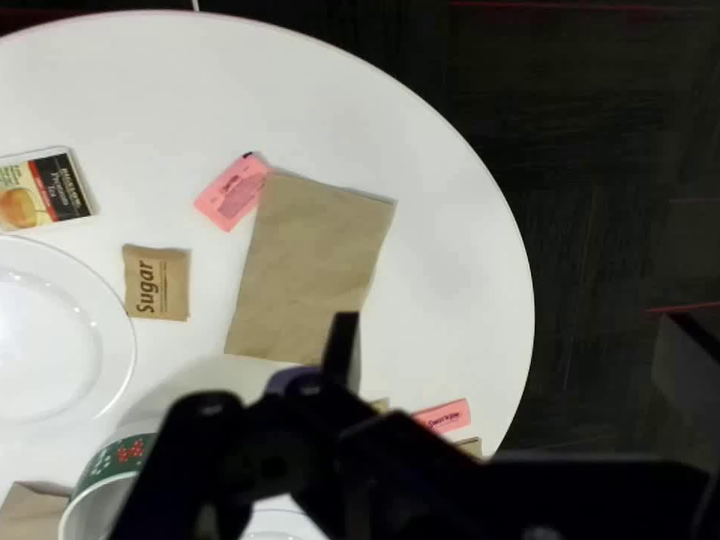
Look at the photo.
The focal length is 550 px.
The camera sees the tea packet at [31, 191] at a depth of 0.414 meters.
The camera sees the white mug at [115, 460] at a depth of 0.433 meters.
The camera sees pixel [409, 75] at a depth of 1.127 meters.
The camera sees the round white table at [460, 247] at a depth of 0.487 meters.
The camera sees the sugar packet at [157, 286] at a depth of 0.455 meters.
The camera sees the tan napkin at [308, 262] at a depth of 0.465 meters.
